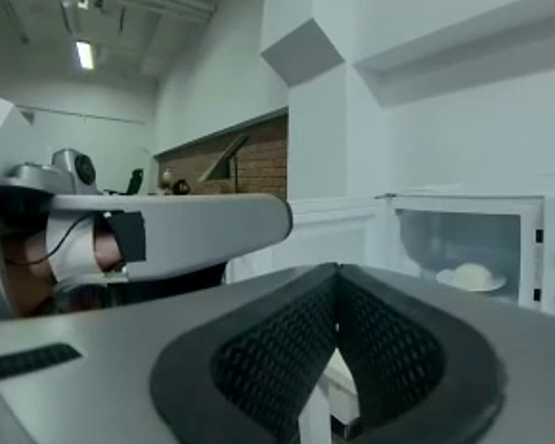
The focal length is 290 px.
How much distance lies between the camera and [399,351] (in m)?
0.083

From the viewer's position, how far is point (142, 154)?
5.851m

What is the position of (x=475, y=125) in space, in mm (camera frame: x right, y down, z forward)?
(591, -261, 700)

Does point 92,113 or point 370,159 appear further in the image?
point 92,113

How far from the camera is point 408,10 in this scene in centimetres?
66.5

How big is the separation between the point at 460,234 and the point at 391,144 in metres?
0.486

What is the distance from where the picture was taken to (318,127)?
1.081 m

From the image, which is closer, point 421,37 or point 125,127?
point 421,37

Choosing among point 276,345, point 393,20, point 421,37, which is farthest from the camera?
point 393,20

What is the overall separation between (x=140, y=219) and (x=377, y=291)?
0.307 ft

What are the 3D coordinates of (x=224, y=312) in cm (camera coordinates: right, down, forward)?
(-1.5, 2.6, 8.8)

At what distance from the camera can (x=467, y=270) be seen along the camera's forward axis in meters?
0.560

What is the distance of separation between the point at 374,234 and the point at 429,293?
0.558 m

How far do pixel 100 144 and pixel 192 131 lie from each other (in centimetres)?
365.1

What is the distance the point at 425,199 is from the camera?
549 mm

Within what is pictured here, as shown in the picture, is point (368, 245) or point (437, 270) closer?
point (368, 245)

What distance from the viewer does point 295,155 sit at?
123.4 cm

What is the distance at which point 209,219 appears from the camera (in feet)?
0.438

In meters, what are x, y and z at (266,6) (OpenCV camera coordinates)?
(-0.095, -0.977, 1.109)

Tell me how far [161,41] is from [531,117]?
16.277 ft

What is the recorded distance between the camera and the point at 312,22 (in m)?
0.834

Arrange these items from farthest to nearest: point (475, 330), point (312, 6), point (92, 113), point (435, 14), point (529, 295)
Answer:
point (92, 113) > point (312, 6) > point (435, 14) > point (529, 295) > point (475, 330)

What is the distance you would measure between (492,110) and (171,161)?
458.5cm
